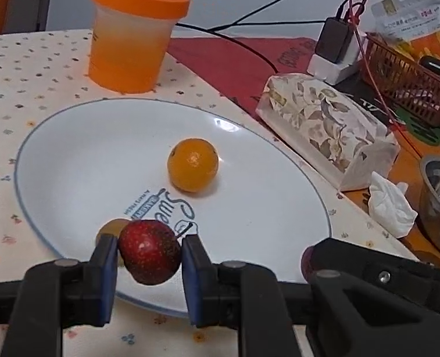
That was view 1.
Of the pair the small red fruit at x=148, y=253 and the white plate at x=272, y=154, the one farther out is the white plate.
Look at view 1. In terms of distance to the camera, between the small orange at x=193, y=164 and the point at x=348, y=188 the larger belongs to the point at x=348, y=188.
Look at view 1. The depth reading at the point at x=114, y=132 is 32.6 cm.
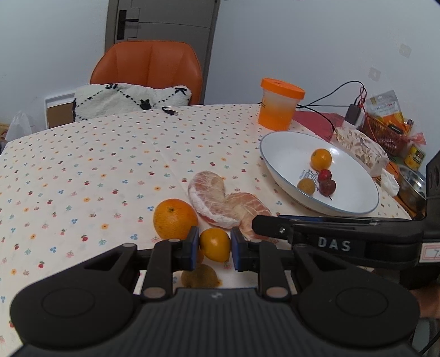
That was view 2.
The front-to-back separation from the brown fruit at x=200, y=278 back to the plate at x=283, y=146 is 20.8 cm.
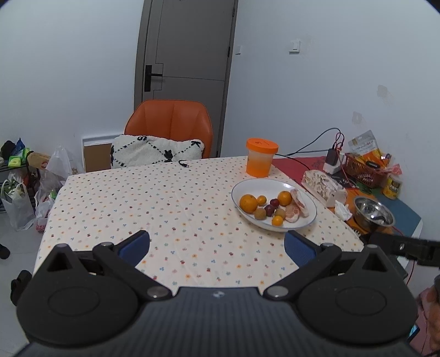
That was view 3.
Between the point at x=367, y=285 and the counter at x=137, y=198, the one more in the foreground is the point at x=367, y=285.
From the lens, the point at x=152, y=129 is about 105.8 cm away.
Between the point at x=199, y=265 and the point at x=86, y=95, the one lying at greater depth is the point at x=86, y=95.
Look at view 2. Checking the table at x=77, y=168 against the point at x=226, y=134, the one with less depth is the table at x=77, y=168.
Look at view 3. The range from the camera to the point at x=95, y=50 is 119.8 cm.
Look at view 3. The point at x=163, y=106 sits 106.8 cm from the camera.
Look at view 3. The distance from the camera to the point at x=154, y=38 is 136.8 cm.
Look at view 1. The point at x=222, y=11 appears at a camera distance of 109.5 cm.
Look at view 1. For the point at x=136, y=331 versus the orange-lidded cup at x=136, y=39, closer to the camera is the point at x=136, y=331.
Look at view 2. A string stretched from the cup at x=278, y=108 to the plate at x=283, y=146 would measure 12.8 cm.
